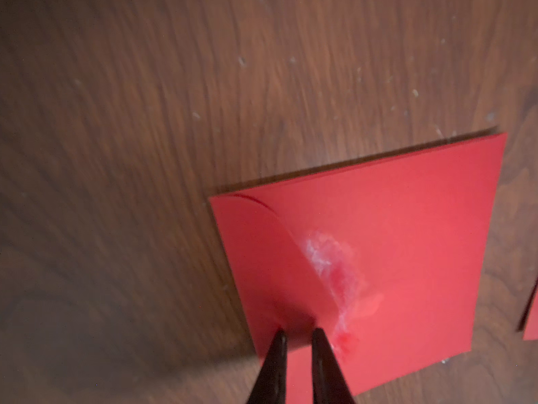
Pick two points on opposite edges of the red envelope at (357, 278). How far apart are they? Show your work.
Actual size: about 10.9 cm
Endpoints: (242, 305), (484, 250)
Size in pixels = sqrt((484 - 242)^2 + (305 - 250)^2) = 248 px
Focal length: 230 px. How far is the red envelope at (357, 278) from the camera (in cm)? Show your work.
Distance = focal length * actual size / size in pixels = 230 * 10.9 / 248 = 10.1 cm
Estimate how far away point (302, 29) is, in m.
0.065
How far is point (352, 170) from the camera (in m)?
0.078
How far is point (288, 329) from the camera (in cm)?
9.3
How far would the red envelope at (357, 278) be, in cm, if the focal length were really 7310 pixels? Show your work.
Distance = focal length * actual size / size in pixels = 7310 * 10.9 / 248 = 321.3 cm
